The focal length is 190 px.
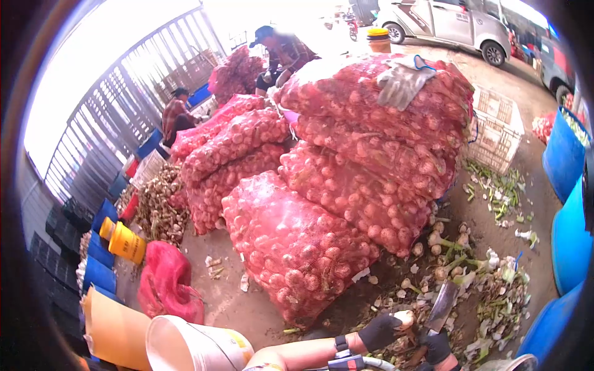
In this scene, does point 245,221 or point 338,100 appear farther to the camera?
point 245,221

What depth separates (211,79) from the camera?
1735mm

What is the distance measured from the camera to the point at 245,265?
2.192 feet

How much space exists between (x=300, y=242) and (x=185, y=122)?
6.504 ft

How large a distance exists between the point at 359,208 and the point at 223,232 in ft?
2.429

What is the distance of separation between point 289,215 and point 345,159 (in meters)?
0.308

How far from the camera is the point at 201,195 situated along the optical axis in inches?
36.53

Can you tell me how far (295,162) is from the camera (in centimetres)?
85.5

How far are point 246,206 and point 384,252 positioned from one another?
57.6 cm

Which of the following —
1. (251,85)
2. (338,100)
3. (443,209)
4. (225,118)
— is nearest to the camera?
(338,100)

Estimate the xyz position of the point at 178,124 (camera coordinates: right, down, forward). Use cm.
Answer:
(-148.0, -72.4, 166.6)

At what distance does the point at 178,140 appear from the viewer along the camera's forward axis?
99.3cm

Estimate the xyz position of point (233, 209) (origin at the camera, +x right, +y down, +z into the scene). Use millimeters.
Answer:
(-331, 90, 767)

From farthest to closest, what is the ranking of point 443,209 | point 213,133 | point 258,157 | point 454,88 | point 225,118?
point 225,118 > point 213,133 > point 258,157 > point 443,209 > point 454,88

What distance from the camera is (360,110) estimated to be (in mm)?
488

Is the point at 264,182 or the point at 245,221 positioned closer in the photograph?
the point at 245,221

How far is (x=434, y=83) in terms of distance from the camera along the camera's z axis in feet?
1.121

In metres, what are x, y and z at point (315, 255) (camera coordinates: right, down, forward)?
(0.017, 0.209, 0.561)

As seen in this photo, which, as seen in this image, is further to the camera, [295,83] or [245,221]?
[245,221]

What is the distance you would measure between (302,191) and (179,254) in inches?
30.30

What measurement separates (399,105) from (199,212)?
1.007 metres

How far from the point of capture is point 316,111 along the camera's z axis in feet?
2.008

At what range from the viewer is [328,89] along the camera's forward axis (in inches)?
19.75
